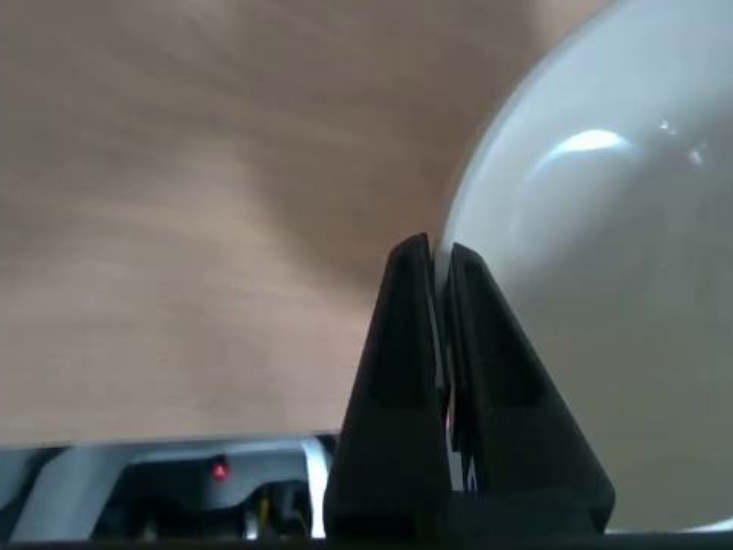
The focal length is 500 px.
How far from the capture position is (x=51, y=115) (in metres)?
0.111

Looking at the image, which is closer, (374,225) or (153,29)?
(153,29)

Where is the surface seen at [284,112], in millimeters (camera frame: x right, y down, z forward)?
(-22, -44, 137)

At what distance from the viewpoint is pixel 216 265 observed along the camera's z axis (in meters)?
0.132

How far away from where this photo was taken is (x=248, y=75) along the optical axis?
131 mm

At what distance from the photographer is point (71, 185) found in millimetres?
114

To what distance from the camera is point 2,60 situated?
0.349ft

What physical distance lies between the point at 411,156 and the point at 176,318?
85 mm

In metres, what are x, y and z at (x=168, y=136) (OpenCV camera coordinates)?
(-0.047, -0.033, 0.123)

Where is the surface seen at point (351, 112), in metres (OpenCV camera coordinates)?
(-0.004, -0.048, 0.148)

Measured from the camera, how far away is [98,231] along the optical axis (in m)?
0.118

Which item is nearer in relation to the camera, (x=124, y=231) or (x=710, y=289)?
(x=124, y=231)

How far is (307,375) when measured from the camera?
148mm

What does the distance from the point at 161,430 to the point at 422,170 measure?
0.351 ft

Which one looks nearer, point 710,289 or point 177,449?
point 710,289

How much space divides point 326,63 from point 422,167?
4.3 cm

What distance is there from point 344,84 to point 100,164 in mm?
68

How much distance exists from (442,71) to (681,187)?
0.289ft

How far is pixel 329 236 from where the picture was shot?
148mm

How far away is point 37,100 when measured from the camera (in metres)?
0.110

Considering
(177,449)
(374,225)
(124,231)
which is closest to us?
(124,231)

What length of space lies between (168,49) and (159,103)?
0.044 feet

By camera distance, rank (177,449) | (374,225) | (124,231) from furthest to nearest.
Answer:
1. (177,449)
2. (374,225)
3. (124,231)
